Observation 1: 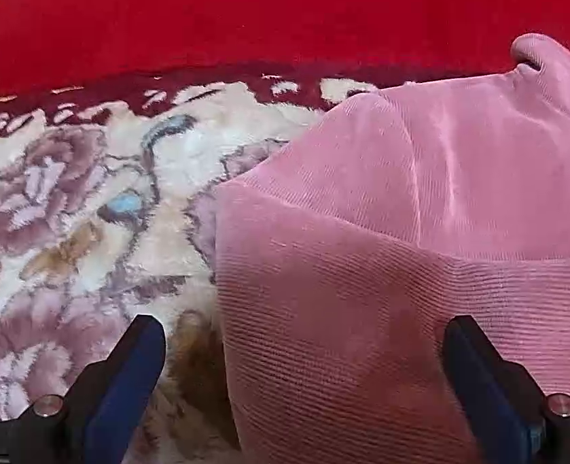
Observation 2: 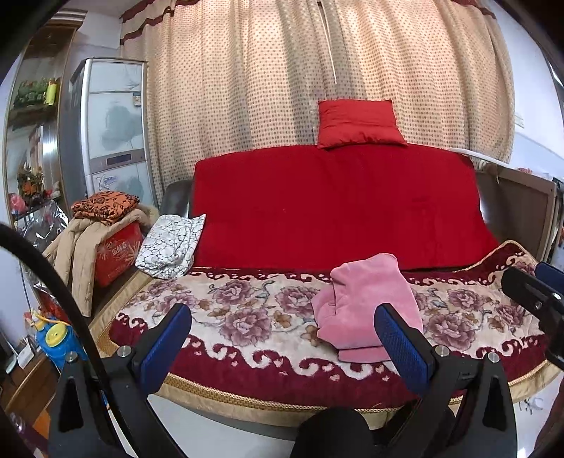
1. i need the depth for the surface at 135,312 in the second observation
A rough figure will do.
Looking through the camera, the surface at 135,312 in the second observation is about 57 centimetres away.
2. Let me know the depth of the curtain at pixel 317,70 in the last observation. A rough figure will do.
The distance between the lens and the curtain at pixel 317,70 in the last observation is 89 centimetres.
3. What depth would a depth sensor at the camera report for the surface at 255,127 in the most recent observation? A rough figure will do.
The distance from the camera to the surface at 255,127 in the most recent observation is 105 centimetres.
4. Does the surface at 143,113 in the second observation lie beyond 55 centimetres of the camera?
yep
